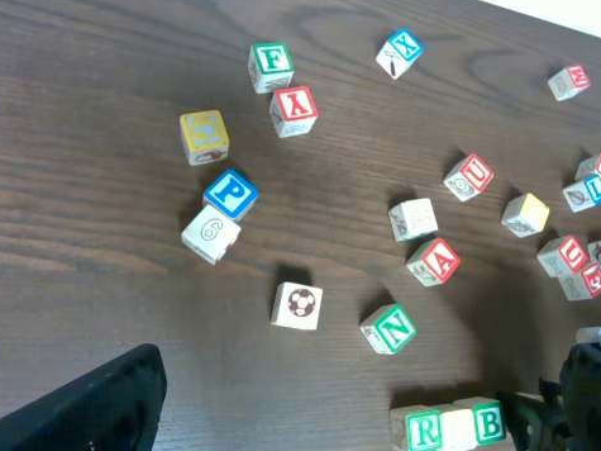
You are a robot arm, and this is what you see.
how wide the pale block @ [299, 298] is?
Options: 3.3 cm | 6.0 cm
3.3 cm
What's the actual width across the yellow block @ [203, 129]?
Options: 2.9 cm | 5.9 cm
2.9 cm
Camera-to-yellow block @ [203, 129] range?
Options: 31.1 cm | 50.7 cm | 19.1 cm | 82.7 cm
31.1 cm
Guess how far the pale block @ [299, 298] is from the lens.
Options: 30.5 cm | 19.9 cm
30.5 cm
